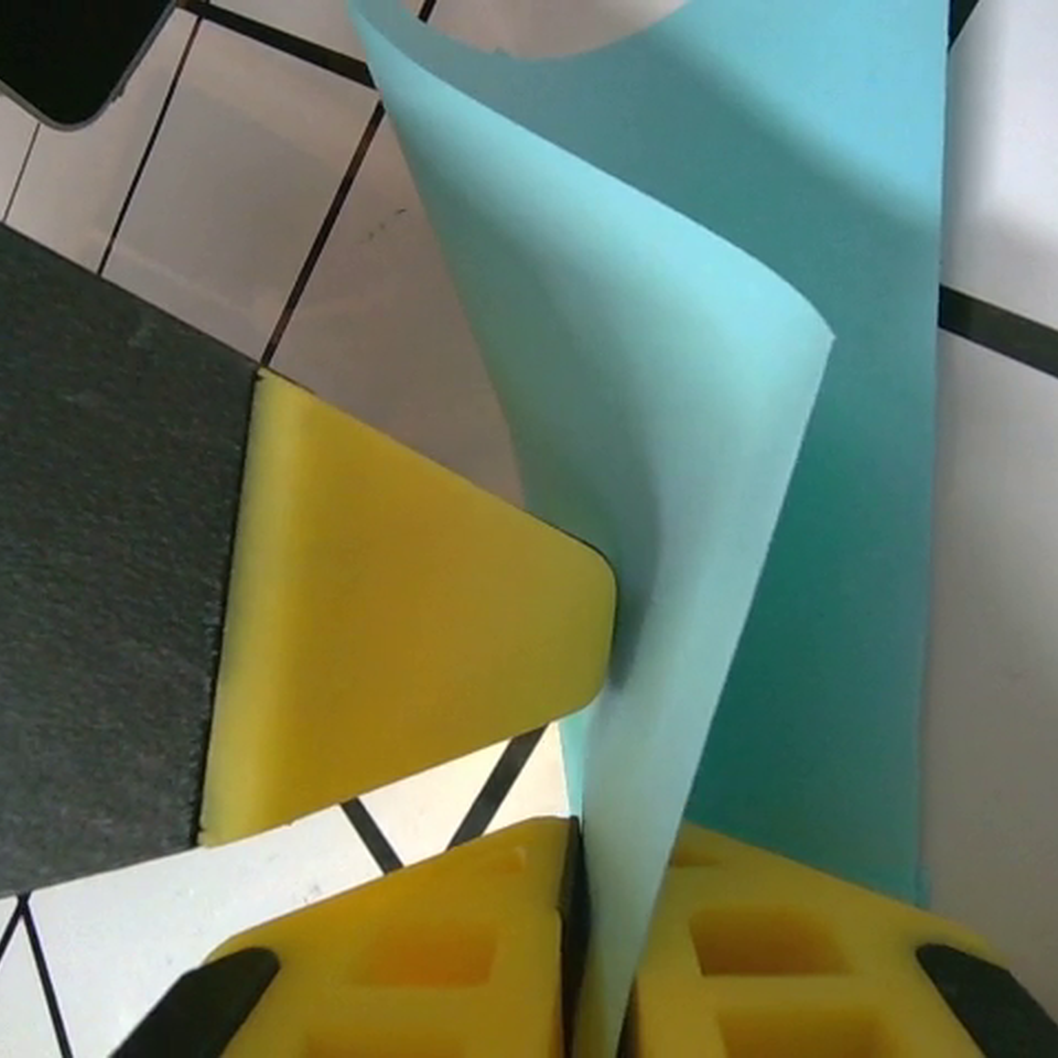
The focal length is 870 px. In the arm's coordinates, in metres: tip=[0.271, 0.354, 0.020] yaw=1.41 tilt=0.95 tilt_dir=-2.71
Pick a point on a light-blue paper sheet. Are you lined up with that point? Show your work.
Light-blue paper sheet: at (682, 203)
Going straight down, the gripper lands at: (646, 853)
Gap right in the picture ≈ 0.013 m
Gap up in the picture ≈ 0.079 m
Picture right, in the arm's axes = (cos(yaw), sin(yaw)) = (cos(1.41), sin(1.41)) = (0.160, 0.987)
Picture up, in the arm's axes = (-sin(yaw), cos(yaw)) = (-0.987, 0.160)
Move = gap right × picture right + gap up × picture up = 0.013 × (0.160, 0.987) + 0.079 × (-0.987, 0.160) = (-0.076, 0.025) m
New position = tip + move = (0.271, 0.354) + (-0.076, 0.025) = (0.195, 0.379) m
Length of the move = √((-0.076)² + 0.025²) = 0.080 m
Lined up (within 0.02 m)? 0.080 ≥ 0.02, so no
